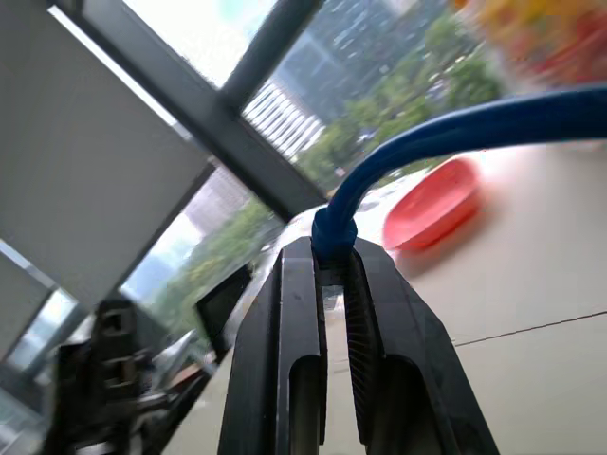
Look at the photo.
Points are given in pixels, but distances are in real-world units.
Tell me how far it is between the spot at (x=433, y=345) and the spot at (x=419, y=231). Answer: 49.0 cm
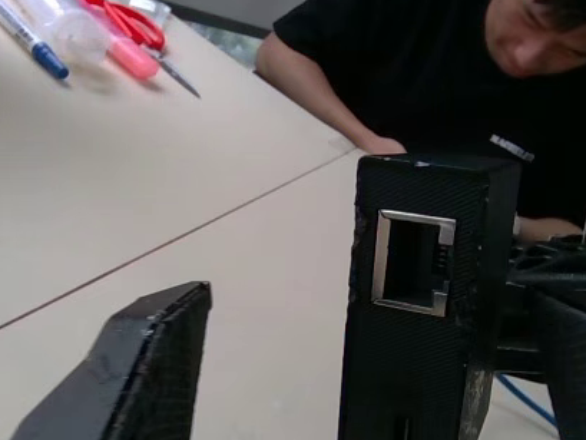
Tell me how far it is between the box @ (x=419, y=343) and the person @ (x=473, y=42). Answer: 84.7 cm
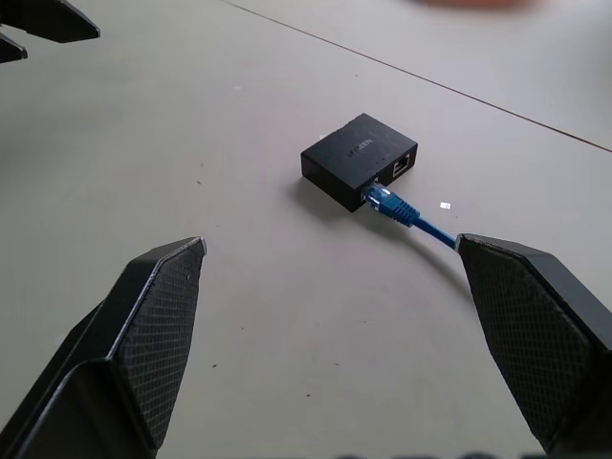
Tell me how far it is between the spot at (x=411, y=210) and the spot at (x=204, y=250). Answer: 12.8 cm
